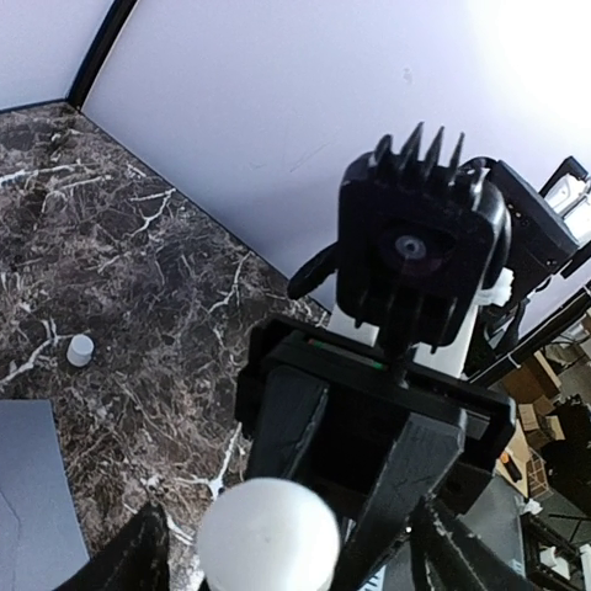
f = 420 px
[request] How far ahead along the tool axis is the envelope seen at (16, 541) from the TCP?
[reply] 3 inches
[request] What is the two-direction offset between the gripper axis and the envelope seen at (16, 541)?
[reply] left: 8 inches; down: 7 inches
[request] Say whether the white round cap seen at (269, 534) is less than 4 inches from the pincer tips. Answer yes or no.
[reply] yes
